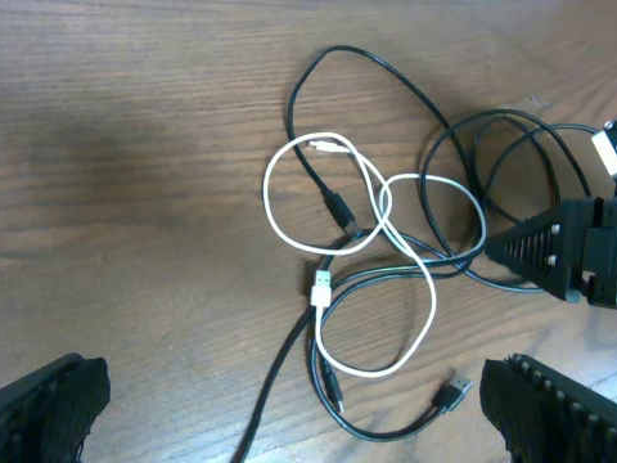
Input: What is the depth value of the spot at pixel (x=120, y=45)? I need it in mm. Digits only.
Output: 331
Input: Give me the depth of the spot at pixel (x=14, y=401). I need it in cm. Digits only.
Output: 6.8
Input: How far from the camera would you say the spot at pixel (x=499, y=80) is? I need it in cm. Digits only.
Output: 48.8
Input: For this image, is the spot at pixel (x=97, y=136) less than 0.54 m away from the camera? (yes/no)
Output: yes
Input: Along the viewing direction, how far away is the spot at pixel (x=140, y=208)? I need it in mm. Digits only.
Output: 297
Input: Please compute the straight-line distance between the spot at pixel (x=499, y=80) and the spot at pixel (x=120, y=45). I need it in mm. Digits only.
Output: 406
